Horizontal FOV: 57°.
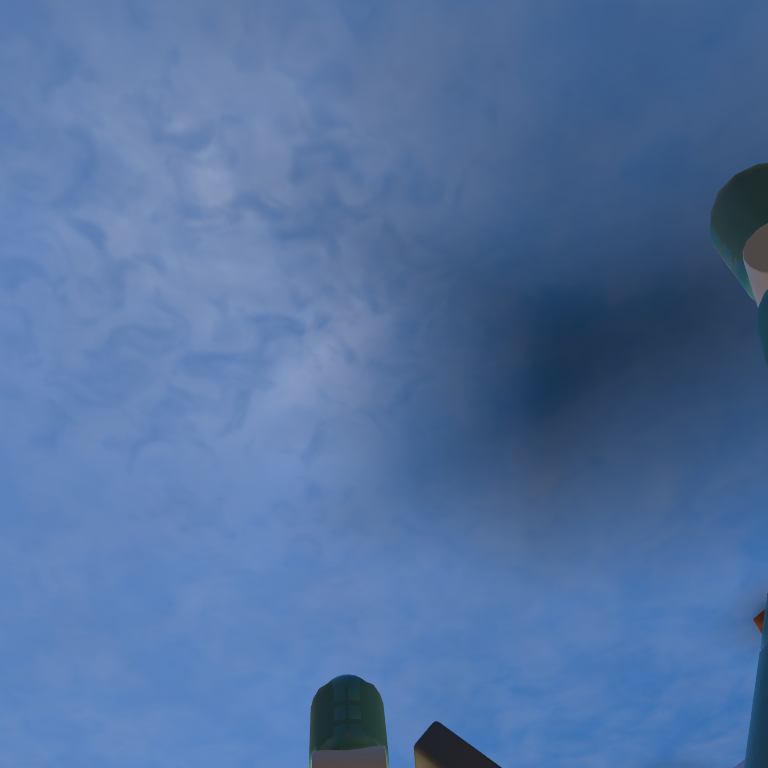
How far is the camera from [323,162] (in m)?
0.358

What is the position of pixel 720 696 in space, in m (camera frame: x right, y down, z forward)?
(0.296, 0.274, 0.621)

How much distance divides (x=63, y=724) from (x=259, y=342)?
39.0cm

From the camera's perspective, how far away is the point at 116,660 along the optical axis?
21.19 inches

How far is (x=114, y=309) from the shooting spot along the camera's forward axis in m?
0.390

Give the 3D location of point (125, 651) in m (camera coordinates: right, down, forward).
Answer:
(-0.195, 0.202, 0.534)

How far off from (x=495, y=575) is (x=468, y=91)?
0.337m

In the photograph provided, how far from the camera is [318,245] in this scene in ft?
1.248

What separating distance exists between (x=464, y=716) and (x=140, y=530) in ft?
1.075

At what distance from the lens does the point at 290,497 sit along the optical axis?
46.9 centimetres

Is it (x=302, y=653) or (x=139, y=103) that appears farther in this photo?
(x=302, y=653)

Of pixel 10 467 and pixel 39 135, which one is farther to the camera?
pixel 10 467

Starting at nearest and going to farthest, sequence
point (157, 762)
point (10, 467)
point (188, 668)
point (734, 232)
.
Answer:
point (734, 232), point (10, 467), point (188, 668), point (157, 762)

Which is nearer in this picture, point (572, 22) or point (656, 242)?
point (572, 22)

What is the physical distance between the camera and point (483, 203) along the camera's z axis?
37.5 cm

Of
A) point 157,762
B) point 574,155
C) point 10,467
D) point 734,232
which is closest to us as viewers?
point 734,232

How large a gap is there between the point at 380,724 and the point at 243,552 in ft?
1.120

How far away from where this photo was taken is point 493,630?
21.78 inches

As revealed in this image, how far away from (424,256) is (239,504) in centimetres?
20.7

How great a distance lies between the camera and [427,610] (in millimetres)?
536

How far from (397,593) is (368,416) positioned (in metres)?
0.160

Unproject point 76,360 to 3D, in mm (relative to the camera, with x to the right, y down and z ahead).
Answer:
(-176, -13, 405)

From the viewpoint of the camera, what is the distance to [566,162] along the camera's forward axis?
36.7 centimetres
